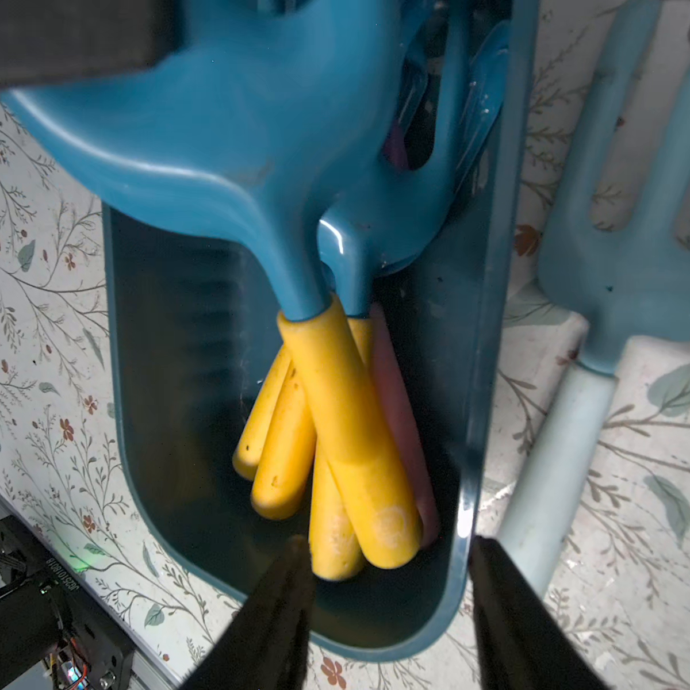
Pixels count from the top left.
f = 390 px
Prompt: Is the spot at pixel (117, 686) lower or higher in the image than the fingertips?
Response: lower

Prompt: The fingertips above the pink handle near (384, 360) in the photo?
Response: no

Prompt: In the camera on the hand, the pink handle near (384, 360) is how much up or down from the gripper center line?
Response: 11 mm up

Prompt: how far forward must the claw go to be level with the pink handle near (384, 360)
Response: 73 mm

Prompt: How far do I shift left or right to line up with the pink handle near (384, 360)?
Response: 7 mm left

